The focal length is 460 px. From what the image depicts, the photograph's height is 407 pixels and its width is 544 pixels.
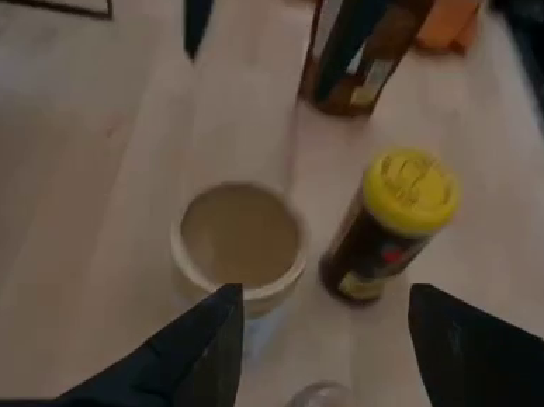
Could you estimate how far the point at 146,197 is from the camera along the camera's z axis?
1.069ft

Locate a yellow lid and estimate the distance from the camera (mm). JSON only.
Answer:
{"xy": [390, 222], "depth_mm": 224}

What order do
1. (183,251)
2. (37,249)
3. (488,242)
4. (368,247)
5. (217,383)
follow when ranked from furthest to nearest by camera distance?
(488,242)
(37,249)
(368,247)
(183,251)
(217,383)

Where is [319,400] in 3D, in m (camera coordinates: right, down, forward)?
(0.022, 0.092, 0.206)

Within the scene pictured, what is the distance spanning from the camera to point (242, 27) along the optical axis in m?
0.457

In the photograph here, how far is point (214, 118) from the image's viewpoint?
380mm

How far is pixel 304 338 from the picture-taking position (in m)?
0.284

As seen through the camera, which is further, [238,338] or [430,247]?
[430,247]

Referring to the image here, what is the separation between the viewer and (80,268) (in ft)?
0.943

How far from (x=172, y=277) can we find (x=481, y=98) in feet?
1.171

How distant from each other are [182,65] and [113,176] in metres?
0.134

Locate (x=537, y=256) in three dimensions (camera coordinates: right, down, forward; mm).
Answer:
(213, 42, 355)

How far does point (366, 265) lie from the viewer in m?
0.262

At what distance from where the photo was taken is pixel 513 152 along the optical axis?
421mm

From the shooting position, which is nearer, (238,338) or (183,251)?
(238,338)

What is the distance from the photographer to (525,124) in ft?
1.466

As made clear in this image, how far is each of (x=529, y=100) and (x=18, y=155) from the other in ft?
1.565

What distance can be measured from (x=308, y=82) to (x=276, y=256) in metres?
0.236
